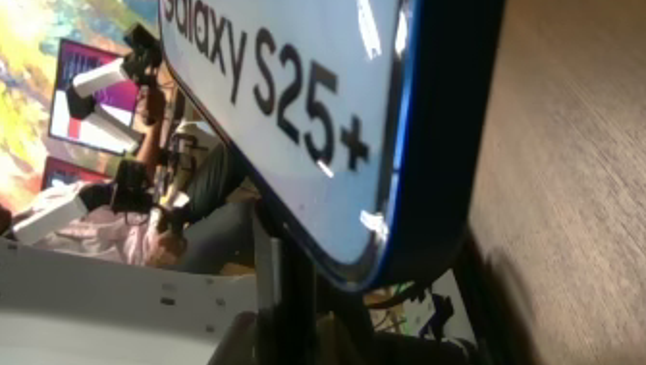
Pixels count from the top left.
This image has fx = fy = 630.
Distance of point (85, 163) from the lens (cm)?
Roughly 266.9 cm

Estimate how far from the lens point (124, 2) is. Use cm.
Roughly 236.5 cm

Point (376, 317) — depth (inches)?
Roughly 20.7 in

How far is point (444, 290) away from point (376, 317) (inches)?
Roughly 2.9 in

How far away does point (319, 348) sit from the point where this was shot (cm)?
Roughly 8.1 cm

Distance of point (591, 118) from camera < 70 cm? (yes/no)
Yes

